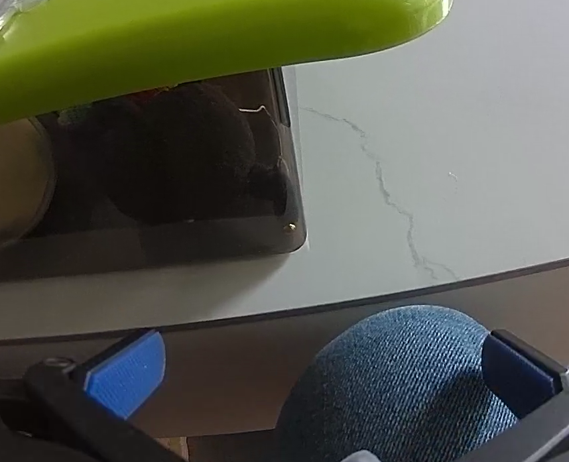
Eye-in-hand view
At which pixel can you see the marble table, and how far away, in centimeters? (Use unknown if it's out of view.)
column 552, row 116, 29.5 cm

